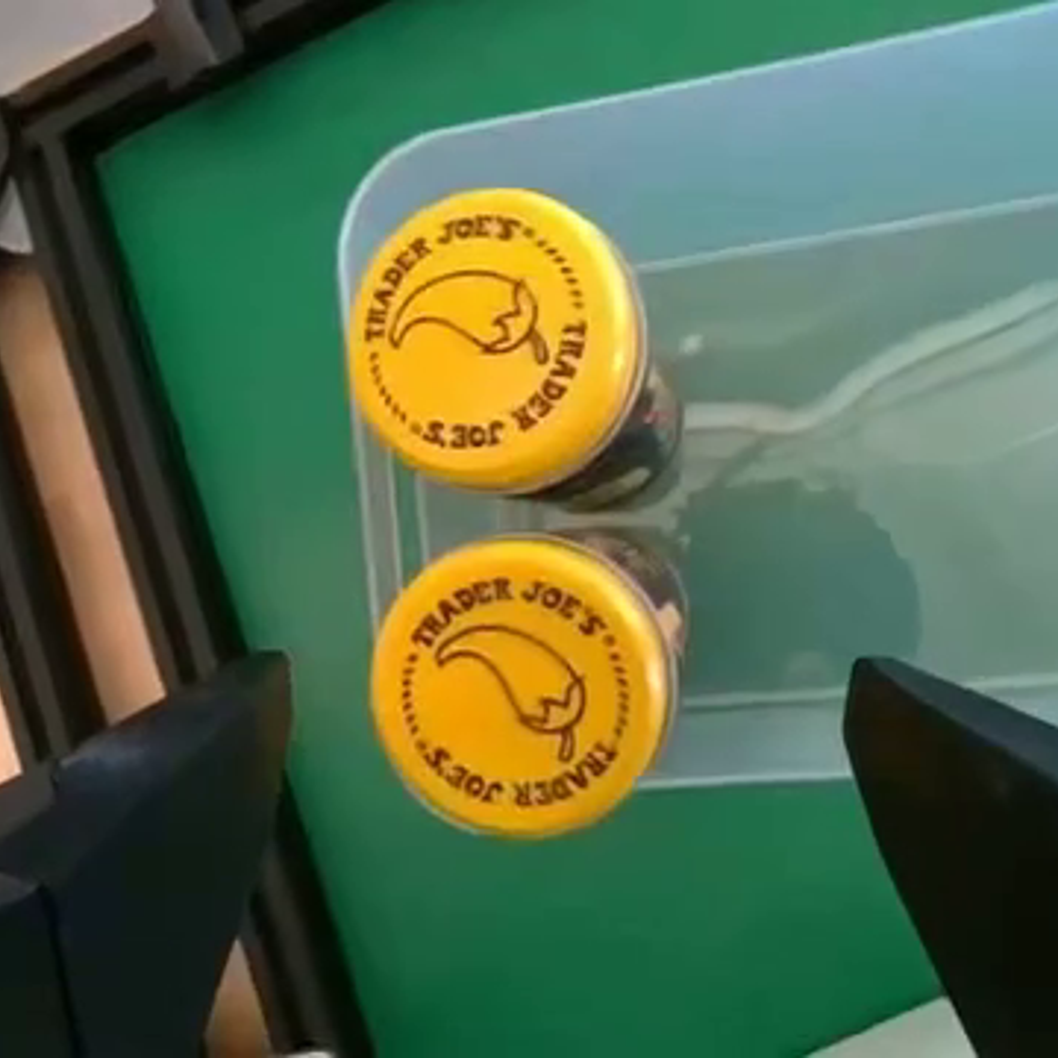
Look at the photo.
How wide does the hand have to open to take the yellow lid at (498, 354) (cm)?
about 4.9 cm
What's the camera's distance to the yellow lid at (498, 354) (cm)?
about 15.4 cm
